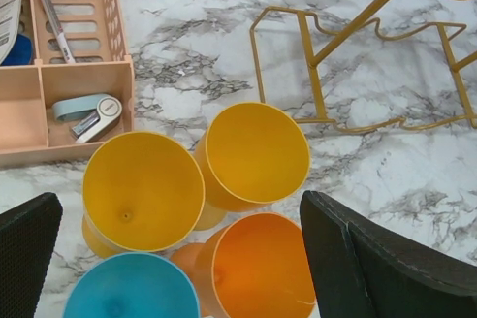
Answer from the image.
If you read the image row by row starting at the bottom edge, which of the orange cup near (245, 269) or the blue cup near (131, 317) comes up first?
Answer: the blue cup
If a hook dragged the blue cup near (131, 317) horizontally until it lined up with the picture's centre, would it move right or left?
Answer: right
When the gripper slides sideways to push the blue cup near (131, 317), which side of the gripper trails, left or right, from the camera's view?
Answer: right
